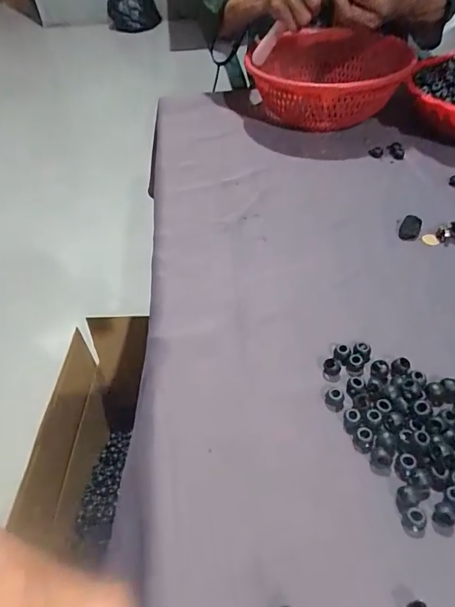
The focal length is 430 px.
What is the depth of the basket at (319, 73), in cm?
72.3
